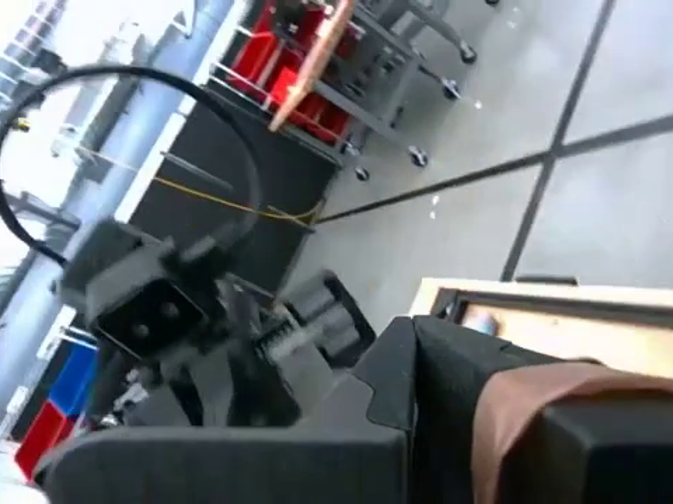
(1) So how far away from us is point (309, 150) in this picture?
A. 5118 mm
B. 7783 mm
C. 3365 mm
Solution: A
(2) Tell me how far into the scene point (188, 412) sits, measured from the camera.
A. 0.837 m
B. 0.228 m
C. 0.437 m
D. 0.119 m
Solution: B
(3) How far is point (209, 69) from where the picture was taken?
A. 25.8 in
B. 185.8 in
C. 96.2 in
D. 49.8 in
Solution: B
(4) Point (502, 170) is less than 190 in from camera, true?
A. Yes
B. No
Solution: A
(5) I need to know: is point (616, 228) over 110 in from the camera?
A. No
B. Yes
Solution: A
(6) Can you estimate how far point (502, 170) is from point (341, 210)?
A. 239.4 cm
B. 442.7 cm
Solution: A
